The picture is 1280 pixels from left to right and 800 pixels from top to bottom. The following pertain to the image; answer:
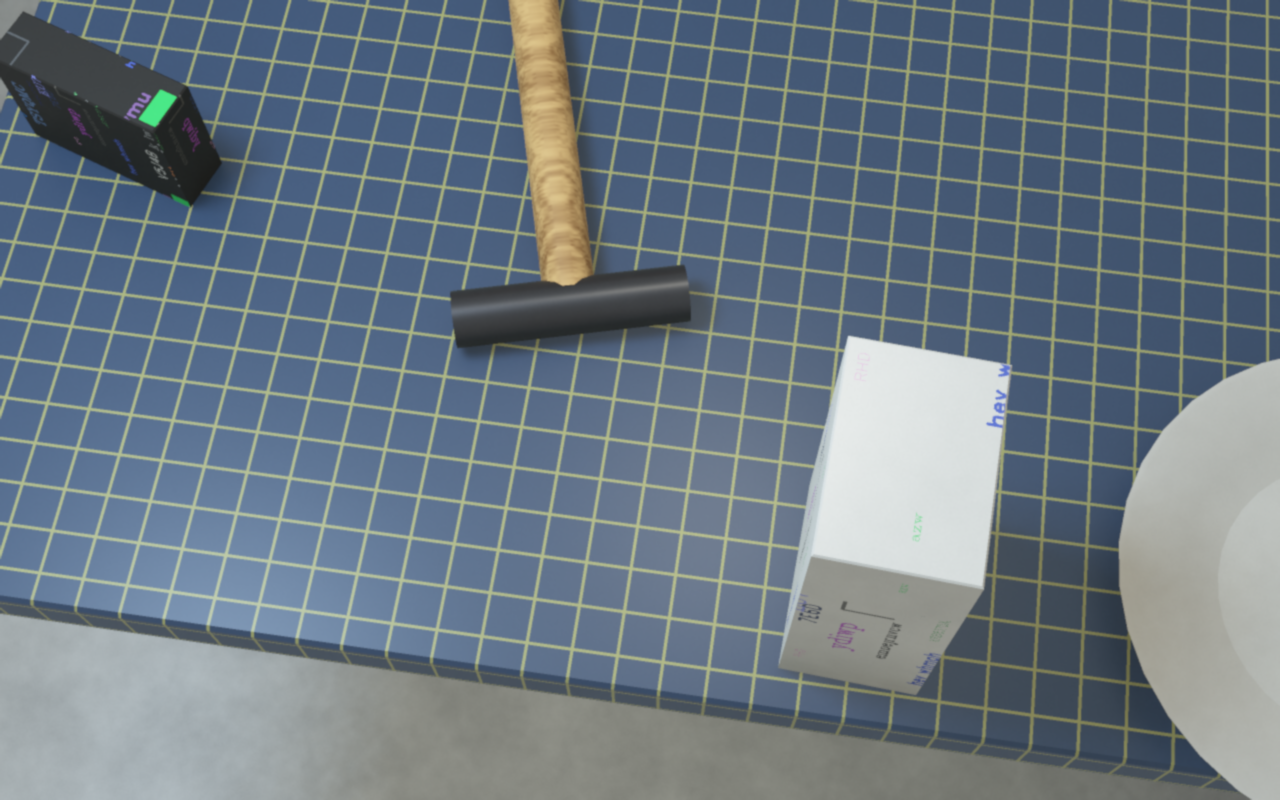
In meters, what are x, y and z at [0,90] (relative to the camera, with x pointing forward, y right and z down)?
(1.656, -0.635, -0.307)

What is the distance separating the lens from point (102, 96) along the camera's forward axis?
763 millimetres

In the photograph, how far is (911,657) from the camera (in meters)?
0.670

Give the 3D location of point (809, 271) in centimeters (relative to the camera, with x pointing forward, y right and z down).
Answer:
(80.4, 8.2, -6.2)

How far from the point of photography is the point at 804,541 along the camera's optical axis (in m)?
0.684

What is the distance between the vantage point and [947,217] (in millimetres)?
815

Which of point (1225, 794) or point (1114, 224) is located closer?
point (1114, 224)

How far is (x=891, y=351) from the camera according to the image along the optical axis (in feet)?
2.005

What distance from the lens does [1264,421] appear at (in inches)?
29.82

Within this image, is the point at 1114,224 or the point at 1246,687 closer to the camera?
the point at 1246,687

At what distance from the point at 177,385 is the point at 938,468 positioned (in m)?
0.375

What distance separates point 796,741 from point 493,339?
2.387ft

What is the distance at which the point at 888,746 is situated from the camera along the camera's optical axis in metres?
1.397

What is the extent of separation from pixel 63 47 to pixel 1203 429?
55.1 centimetres

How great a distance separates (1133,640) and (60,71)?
0.543 m

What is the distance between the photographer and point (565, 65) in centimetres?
83.2

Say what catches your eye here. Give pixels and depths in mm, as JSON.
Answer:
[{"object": "hammer", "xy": [560, 221], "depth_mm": 786}]

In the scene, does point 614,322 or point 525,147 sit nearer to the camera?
point 614,322
